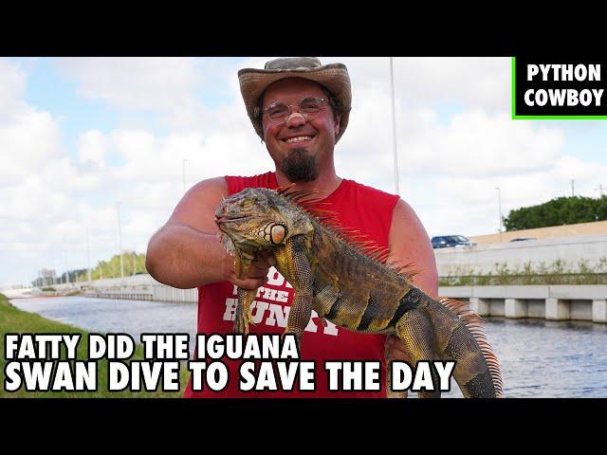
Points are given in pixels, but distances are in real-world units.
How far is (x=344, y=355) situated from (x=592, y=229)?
220ft

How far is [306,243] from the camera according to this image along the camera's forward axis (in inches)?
115

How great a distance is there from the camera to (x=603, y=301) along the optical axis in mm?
29234

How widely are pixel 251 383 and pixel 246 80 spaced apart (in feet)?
5.28

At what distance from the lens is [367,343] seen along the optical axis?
12.3ft

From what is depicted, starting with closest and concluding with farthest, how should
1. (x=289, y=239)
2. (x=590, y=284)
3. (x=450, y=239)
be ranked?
(x=289, y=239)
(x=590, y=284)
(x=450, y=239)

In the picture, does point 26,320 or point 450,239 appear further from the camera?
point 450,239

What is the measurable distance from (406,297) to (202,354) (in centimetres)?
115

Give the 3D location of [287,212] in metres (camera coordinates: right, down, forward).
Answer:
(-0.07, -0.06, 2.83)

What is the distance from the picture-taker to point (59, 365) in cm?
376

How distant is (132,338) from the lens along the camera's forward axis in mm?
3916

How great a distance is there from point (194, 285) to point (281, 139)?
902mm

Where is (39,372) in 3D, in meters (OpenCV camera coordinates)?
(-1.53, 0.84, 3.91)

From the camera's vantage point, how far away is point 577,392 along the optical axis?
17.8 m

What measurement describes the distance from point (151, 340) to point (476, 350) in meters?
1.82

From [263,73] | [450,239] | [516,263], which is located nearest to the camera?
[263,73]

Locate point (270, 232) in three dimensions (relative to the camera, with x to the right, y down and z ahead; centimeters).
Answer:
(-13, 2, 270)

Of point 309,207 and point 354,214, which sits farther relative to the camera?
point 354,214

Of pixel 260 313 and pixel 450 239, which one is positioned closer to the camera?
pixel 260 313

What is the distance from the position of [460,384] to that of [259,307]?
3.69ft

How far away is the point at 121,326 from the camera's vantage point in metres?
49.5

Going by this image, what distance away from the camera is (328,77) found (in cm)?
357

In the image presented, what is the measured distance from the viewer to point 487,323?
34.0 m
